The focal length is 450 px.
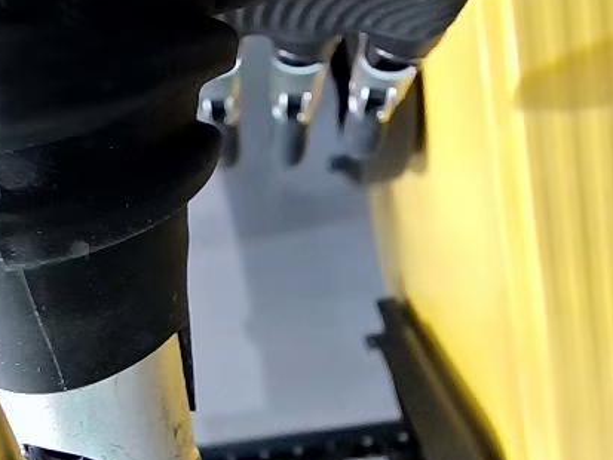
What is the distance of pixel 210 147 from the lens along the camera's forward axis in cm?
7.5

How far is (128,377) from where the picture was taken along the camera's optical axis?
86mm

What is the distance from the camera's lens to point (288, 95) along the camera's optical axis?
0.174 m

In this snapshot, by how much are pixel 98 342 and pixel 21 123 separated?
0.045m

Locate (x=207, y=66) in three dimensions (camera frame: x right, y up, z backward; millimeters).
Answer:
(-15, 24, -65)

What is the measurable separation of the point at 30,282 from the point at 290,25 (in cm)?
8.4

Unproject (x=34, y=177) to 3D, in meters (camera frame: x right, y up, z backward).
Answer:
(-0.037, 0.007, -0.056)

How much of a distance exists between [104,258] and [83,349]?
0.066ft

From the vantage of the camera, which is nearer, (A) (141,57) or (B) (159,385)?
(A) (141,57)

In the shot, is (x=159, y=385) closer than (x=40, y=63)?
No

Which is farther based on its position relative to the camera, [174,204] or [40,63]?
[174,204]

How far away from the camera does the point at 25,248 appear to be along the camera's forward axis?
2.22 inches

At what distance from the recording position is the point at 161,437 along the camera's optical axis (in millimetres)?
98

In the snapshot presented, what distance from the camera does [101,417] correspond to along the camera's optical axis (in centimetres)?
8.8

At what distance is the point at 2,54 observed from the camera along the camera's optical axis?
44 mm

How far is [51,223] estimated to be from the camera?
0.187ft

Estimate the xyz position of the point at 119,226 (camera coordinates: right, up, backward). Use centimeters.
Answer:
(-2.7, 0.0, -6.2)

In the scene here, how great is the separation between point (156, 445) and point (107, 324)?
38mm

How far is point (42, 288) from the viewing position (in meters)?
0.067

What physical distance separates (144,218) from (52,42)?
0.089ft

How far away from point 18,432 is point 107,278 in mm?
46
